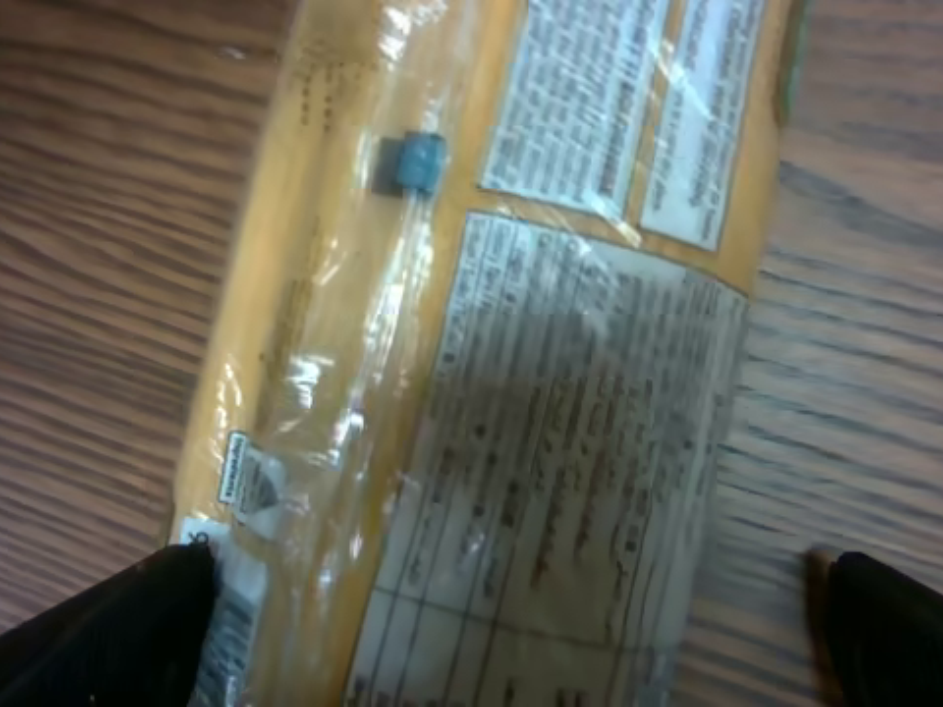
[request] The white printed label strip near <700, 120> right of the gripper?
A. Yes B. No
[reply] A
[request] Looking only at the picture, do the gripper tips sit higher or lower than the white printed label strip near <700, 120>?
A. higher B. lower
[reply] B
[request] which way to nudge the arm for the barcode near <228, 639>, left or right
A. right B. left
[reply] B
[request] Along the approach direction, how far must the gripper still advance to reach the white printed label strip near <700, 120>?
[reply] 0.018 metres
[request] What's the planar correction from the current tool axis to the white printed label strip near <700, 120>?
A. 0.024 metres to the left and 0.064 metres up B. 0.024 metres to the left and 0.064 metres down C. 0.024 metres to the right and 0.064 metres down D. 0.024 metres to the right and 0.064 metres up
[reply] D
